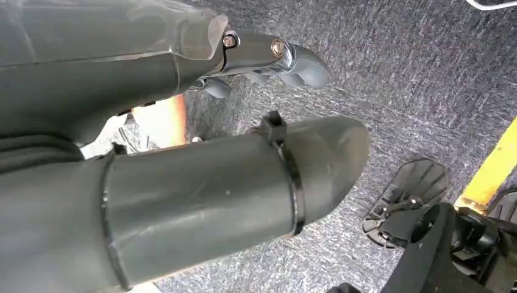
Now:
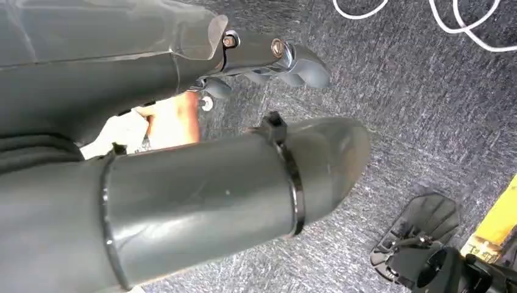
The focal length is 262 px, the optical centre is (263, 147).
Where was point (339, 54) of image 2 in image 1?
[327, 21]
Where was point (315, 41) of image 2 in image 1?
[302, 7]
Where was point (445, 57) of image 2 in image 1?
[436, 19]
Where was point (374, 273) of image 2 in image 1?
[366, 239]
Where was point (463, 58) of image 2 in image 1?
[453, 19]
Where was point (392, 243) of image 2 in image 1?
[384, 210]
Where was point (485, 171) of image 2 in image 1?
[473, 134]
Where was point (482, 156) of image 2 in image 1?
[470, 119]
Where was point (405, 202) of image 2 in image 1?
[395, 169]
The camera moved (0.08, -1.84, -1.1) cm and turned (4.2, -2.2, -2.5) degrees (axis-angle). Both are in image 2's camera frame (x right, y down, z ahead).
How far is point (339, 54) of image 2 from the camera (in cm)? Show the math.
Same point in image 1: (327, 21)
Lens distortion: small
Corrected for the turn = (327, 21) rotated by (-4.2, 2.2, 2.5) degrees = (341, 46)
Shift in y = 46 - 54 = -8 px, too small to triangulate
Depth by eye ~ 65.0 cm
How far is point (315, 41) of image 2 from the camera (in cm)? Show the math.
Same point in image 1: (302, 7)
Lens distortion: small
Corrected for the turn = (302, 7) rotated by (-4.2, 2.2, 2.5) degrees = (316, 32)
Shift in y = 32 - 41 = -9 px, too small to triangulate
Depth by eye ~ 67.7 cm
